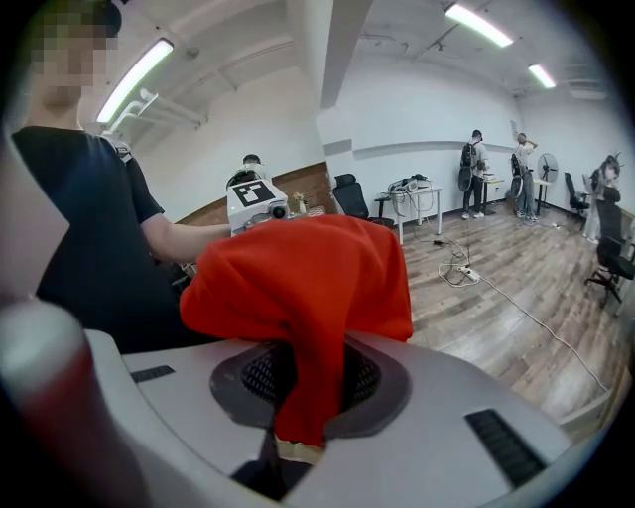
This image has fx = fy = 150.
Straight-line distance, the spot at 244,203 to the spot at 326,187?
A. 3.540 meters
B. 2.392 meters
B
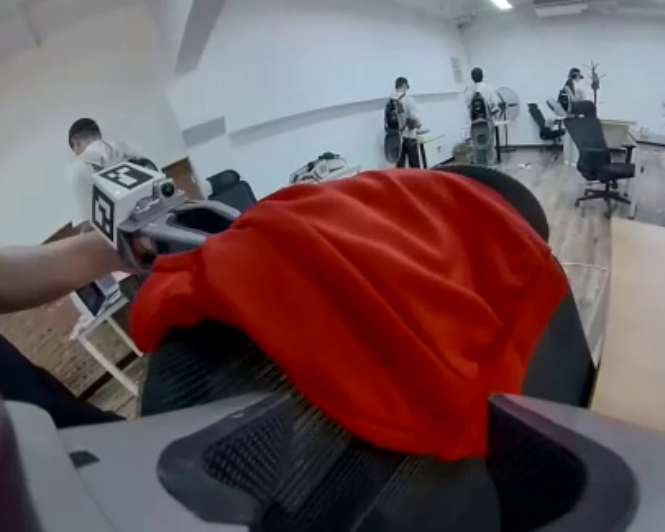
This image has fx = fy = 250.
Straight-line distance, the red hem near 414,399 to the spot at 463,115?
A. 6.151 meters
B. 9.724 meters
A
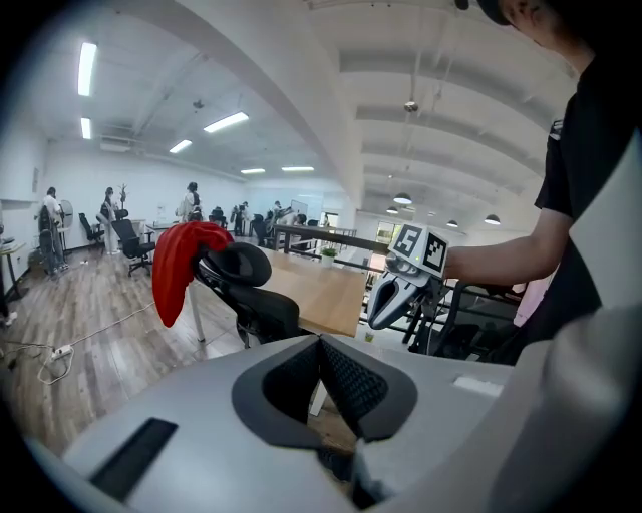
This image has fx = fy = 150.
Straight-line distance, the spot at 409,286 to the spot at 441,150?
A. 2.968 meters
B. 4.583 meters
B
